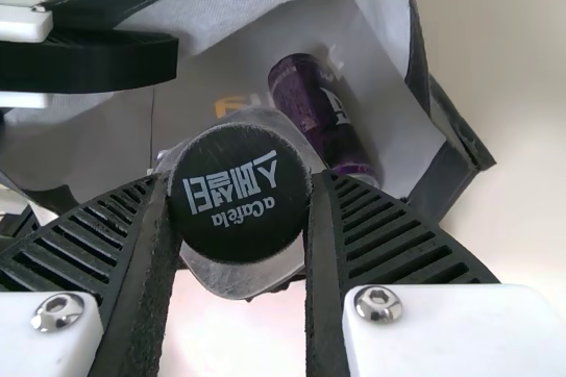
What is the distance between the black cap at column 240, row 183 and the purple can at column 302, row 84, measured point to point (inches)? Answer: 10.0
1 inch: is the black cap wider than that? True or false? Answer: True.
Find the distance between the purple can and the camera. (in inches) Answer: 13.8
